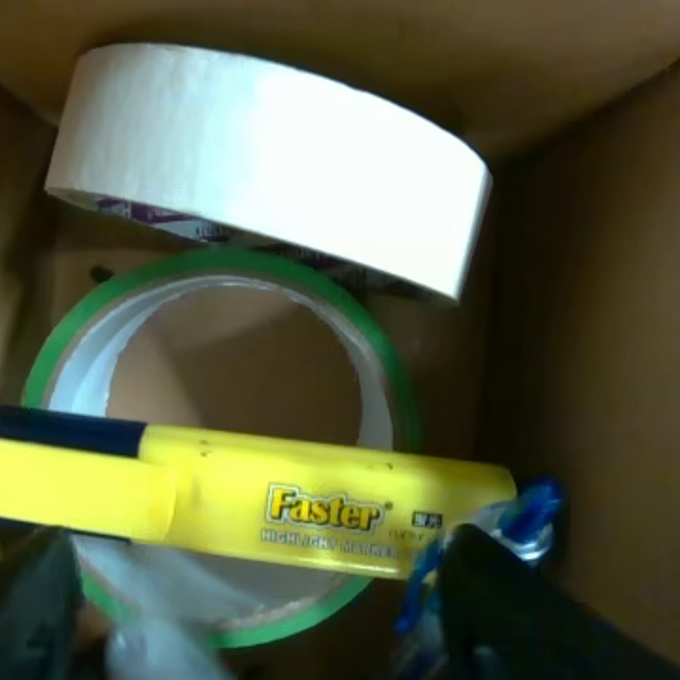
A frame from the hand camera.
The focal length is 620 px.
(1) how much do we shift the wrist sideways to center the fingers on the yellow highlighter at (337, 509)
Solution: Should be 0.5 inches to the right.
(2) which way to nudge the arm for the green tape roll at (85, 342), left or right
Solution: My answer: left.
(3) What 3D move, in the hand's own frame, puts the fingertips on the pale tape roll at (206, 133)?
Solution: It's 0.4 inches to the left, 2.3 inches up and 1.1 inches forward.
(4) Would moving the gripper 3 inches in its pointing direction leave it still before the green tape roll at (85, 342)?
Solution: no
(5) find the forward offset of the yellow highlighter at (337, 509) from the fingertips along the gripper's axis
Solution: That'd be 0.8 inches.
